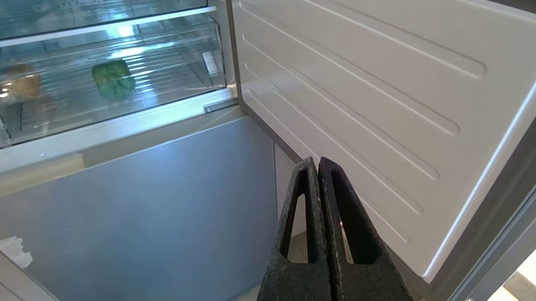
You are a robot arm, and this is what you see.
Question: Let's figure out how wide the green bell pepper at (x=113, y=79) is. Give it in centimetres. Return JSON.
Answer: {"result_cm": 6.6}

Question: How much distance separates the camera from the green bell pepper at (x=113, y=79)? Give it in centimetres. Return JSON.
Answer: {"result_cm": 62.7}

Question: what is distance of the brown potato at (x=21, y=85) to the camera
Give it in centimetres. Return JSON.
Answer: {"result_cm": 55.9}

